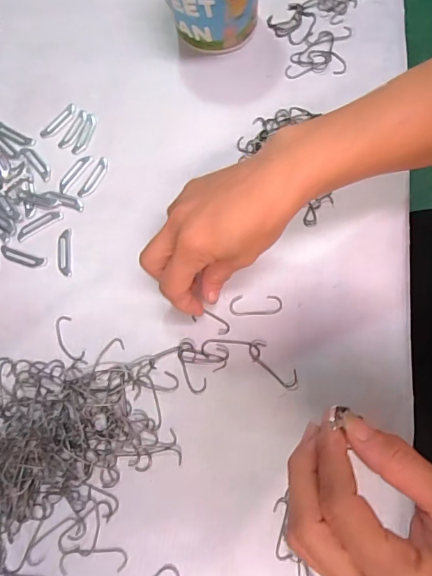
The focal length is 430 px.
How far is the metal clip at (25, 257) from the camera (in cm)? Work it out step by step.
Edge pixels: (0, 249), (44, 264)
True span ≈ 3.9 cm
Span in pixels = √((44 − 0)² + (264 − 249)²) = 46 px
Depth = focal length × true span ÷ span in pixels = 430 × 3.9 ÷ 46 = 36.5 cm
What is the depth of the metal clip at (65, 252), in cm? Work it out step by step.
Edge pixels: (65, 229), (65, 276)
True span ≈ 3.9 cm
Span in pixels = 276 − 229 = 47 px
Depth = focal length × true span ÷ span in pixels = 430 × 3.9 ÷ 47 = 35.7 cm
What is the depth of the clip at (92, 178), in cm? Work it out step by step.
Edge pixels: (106, 158), (81, 197)
True span ≈ 4.1 cm
Span in pixels = √((106 − 81)² + (197 − 158)²) = 46 px
Depth = focal length × true span ÷ span in pixels = 430 × 4.1 ÷ 46 = 38.3 cm
